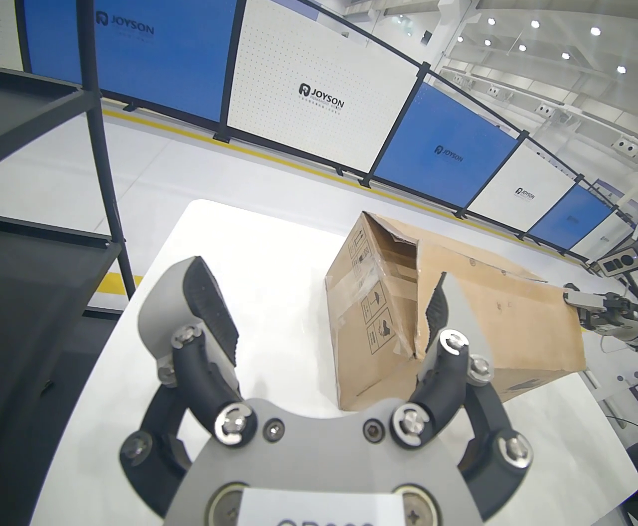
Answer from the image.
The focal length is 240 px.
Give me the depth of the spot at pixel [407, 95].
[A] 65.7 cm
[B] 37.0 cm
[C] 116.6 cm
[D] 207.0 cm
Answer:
[D] 207.0 cm
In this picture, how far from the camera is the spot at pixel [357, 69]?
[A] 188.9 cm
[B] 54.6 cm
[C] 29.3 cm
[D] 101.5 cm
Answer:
[A] 188.9 cm
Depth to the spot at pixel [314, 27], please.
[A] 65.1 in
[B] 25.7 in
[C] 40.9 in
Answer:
[A] 65.1 in
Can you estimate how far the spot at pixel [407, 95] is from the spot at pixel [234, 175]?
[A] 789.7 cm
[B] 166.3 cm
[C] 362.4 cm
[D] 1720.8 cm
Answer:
[B] 166.3 cm
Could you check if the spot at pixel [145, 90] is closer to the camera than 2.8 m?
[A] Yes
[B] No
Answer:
[A] Yes
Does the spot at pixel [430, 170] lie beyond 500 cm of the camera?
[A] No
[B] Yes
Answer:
[A] No
